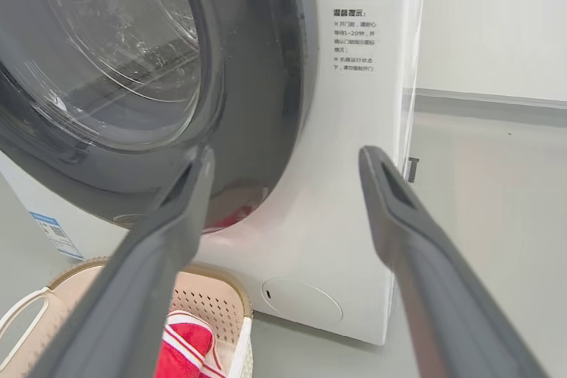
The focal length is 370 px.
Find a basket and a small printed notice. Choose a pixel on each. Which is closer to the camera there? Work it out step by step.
Basket: at (208, 293), depth ≈ 49.0 cm
Small printed notice: at (353, 27), depth ≈ 25.5 cm
Comparison: 25.5 < 49.0
Closer to the camera: small printed notice
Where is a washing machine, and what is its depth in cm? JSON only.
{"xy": [134, 29], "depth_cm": 38.0}
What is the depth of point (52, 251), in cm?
73.3
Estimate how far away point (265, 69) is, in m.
0.25
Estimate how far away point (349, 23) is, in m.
0.26
